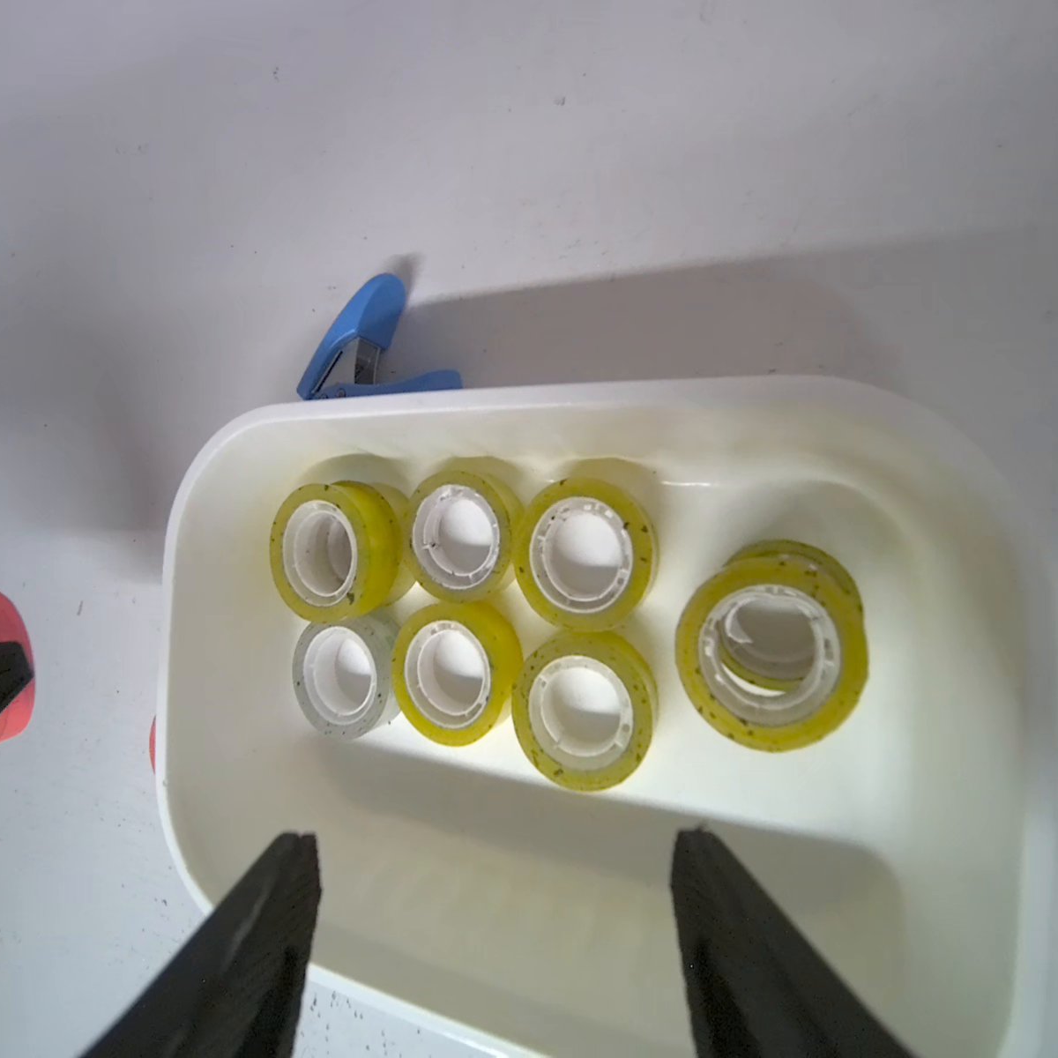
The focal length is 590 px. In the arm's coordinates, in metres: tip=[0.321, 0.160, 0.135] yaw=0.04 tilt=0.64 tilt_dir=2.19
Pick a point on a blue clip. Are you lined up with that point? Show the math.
Blue clip: pixel (343, 365)
Where the gripper would land if lowered vertically: (619, 707)
Gap right in the image ≈ -0.109 m
Gap up in the image ≈ 0.119 m
Image right, in the arm's axes = (cos(yaw), sin(yaw)) = (cos(0.04), sin(0.04)) = (0.999, 0.040)
Image up, in the arm's axes = (-sin(yaw), cos(yaw)) = (-0.040, 0.999)
Move = gap right × image right + gap up × image up = -0.109 × (0.999, 0.040) + 0.119 × (-0.040, 0.999) = (-0.114, 0.115) m
Target = tip + move = (0.321, 0.160) + (-0.114, 0.115) = (0.207, 0.275) m
Length of the move = √((-0.114)² + 0.115²) = 0.162 m
Lined up (within 0.02 m)? 0.162 ≥ 0.02, so no
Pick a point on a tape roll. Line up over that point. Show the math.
Tape roll: pixel (584, 699)
Where the gripper would land if lowered vertically: (619, 707)
Gap right in the image ≈ -0.015 m
Gap up in the image ≈ -0.001 m
Image right, in the arm's axes = (cos(yaw), sin(yaw)) = (cos(0.04), sin(0.04)) = (0.999, 0.040)
Image up, in the arm's axes = (-sin(yaw), cos(yaw)) = (-0.040, 0.999)
Move = gap right × image right + gap up × image up = -0.015 × (0.999, 0.040) + (-0.001) × (-0.040, 0.999) = (-0.015, -0.002) m
Target = tip + move = (0.321, 0.160) + (-0.015, -0.002) = (0.306, 0.158) m
Length of the move = √((-0.015)² + (-0.002)²) = 0.015 m
Lined up already (within 0.02 m)? 0.015 < 0.02, so yes
